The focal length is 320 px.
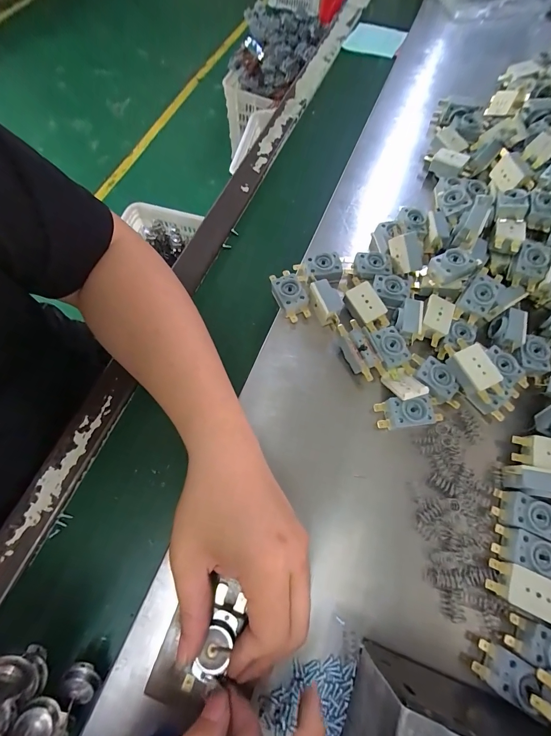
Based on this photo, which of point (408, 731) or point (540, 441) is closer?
point (408, 731)

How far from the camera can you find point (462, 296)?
0.31 m

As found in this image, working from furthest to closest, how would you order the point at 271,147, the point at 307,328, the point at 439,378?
the point at 271,147
the point at 307,328
the point at 439,378

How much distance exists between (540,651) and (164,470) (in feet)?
1.02

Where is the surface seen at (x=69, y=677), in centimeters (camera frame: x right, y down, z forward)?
(-14.2, 21.3, 22.5)

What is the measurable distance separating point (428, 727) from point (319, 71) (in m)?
0.87

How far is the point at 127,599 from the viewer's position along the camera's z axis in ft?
0.86

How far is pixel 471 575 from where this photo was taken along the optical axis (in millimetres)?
248

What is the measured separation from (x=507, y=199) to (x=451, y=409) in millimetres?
232

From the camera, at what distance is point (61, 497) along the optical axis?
0.28 meters

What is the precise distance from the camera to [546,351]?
30.8 centimetres

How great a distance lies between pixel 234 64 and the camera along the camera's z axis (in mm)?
1262

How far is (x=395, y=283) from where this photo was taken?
0.33m

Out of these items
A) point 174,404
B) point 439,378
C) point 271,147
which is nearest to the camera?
point 174,404

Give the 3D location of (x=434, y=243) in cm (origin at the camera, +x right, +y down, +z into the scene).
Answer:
(17.3, -13.5, 35.4)

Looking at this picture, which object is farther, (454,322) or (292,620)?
(454,322)

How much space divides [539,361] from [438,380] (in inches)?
4.13

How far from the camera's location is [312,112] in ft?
1.63

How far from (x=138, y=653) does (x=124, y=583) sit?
0.05m

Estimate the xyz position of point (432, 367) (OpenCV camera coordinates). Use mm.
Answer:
(143, 0, 297)

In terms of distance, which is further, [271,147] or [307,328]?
[271,147]

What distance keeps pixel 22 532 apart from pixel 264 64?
5.146 feet

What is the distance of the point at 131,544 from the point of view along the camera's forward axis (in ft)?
0.90
